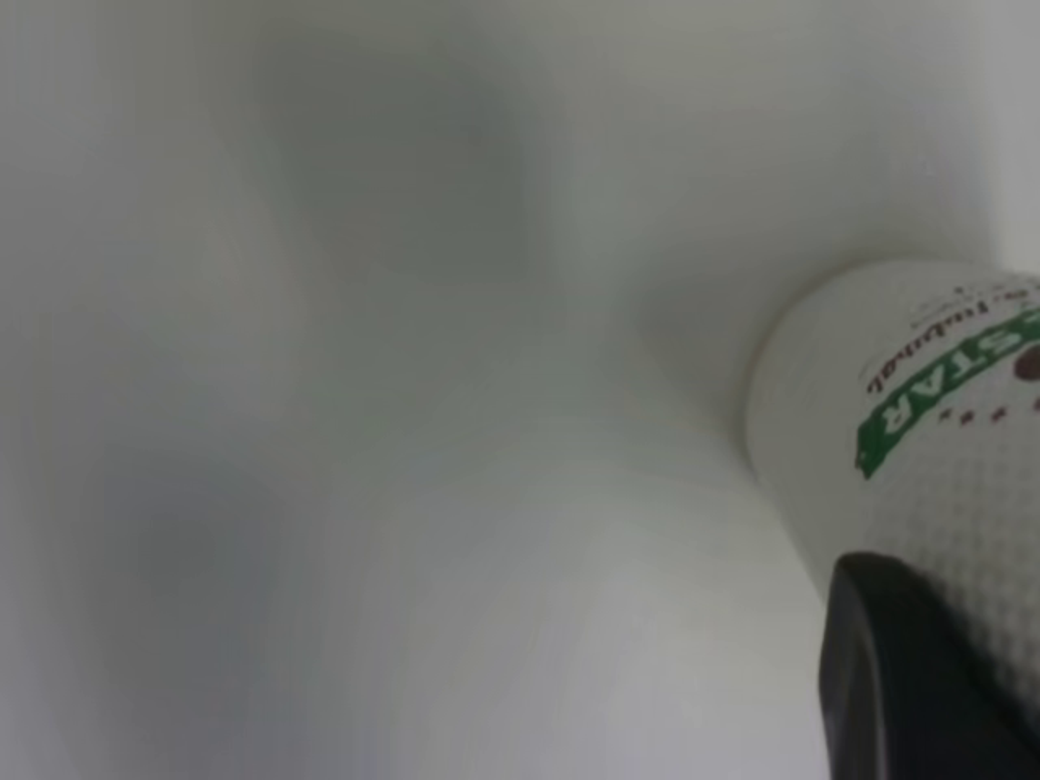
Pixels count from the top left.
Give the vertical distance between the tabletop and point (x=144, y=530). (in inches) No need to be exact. Roughly 0 inches.
